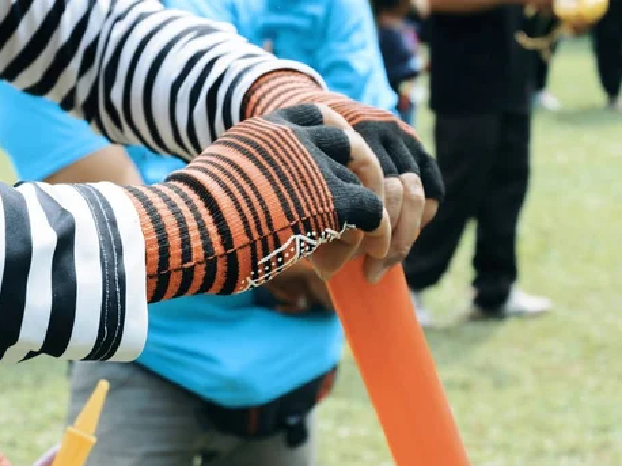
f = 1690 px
Prompt: Please tell me the depth of the waist pouch as seen from the camera.
1. 332 centimetres
2. 535 centimetres
3. 206 centimetres
Response: 1.

